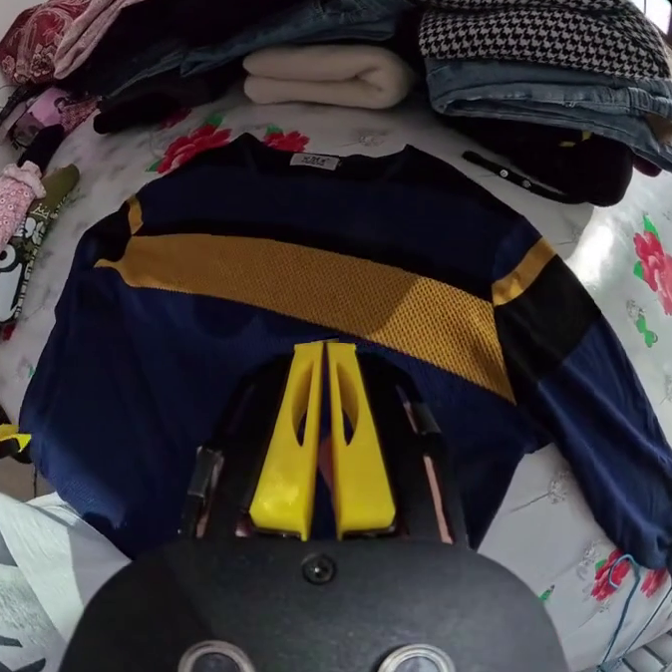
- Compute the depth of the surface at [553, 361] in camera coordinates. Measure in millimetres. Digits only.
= 212
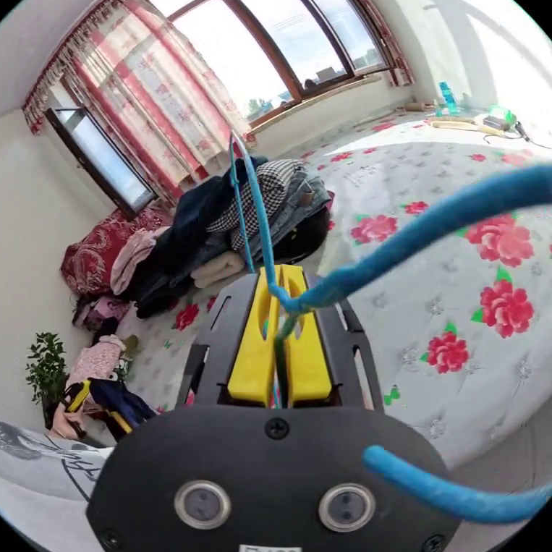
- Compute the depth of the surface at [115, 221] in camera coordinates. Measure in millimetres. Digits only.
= 1346
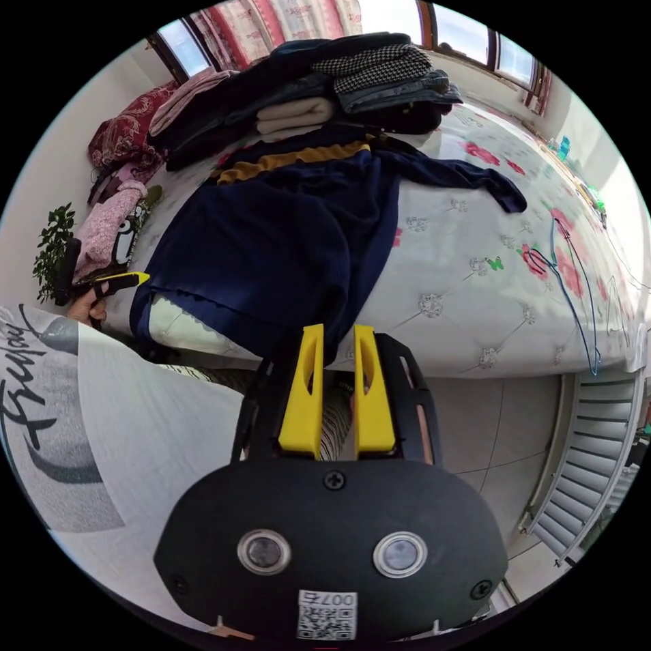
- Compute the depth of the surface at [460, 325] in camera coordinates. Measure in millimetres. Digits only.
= 212
